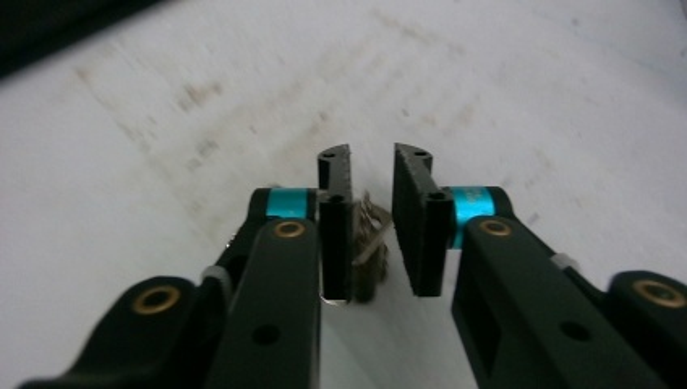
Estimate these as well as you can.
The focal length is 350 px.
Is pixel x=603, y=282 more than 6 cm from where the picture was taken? yes
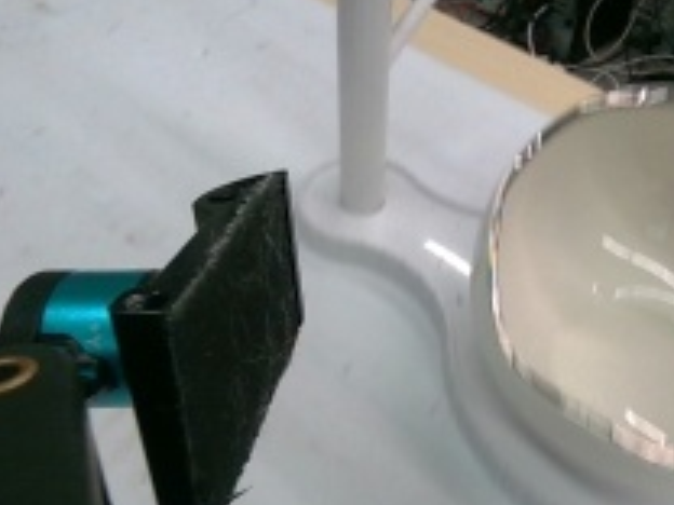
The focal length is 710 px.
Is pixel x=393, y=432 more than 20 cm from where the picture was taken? yes
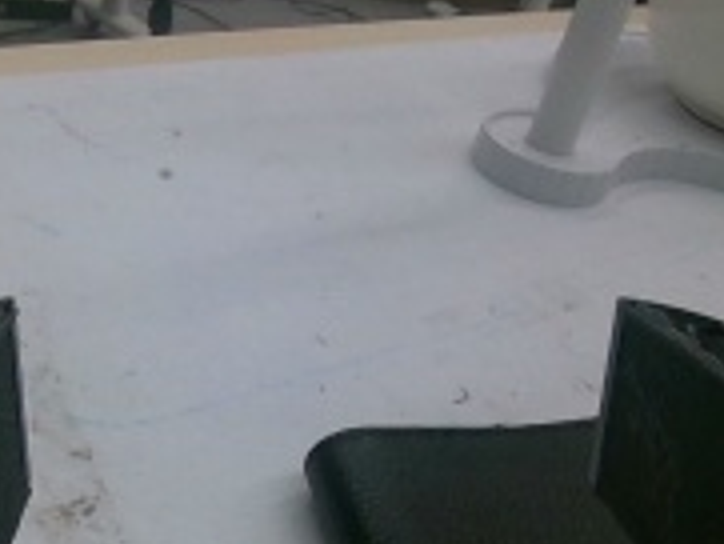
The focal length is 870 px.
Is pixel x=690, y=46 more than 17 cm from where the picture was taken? yes
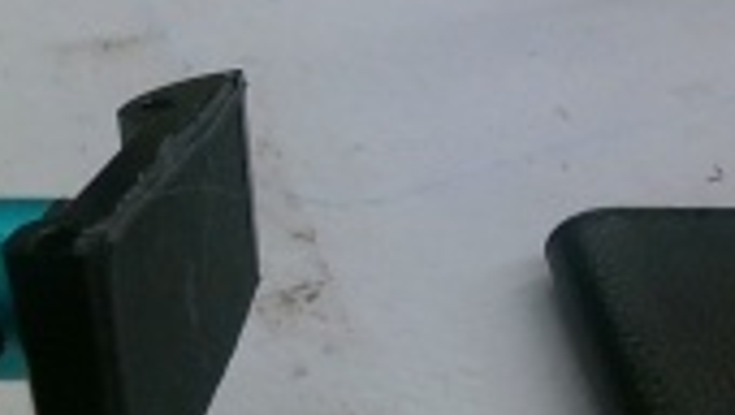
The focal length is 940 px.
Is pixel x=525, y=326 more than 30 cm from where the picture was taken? no
